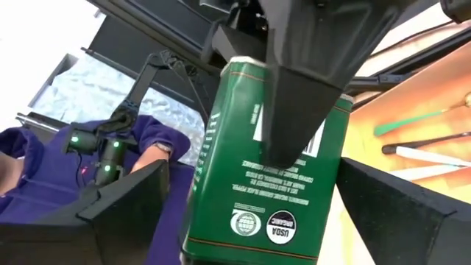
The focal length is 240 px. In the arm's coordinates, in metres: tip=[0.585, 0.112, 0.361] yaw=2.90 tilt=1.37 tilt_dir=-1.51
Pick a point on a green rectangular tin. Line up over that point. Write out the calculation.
Green rectangular tin: pixel (250, 177)
Spot straight below the gripper: right of the image
Gap right in the image ≈ 0.011 m, ignoring height (the point only appears left of the landing spot because of the viewpoint)
Gap up in the image ≈ -0.016 m
Image right, in the arm's axes = (cos(yaw), sin(yaw)) = (cos(2.90), sin(2.90)) = (-0.971, 0.239)
Image up, in the arm's axes = (-sin(yaw), cos(yaw)) = (-0.239, -0.971)
Move = gap right × image right + gap up × image up = 0.011 × (-0.971, 0.239) + (-0.016) × (-0.239, -0.971) = (-0.007, 0.018) m
New position = tip + move = (0.585, 0.112) + (-0.007, 0.018) = (0.578, 0.130) m
Length of the move = √((-0.007)² + 0.018²) = 0.019 m
Lined up already (within 0.02 m)? 0.019 < 0.02, so yes
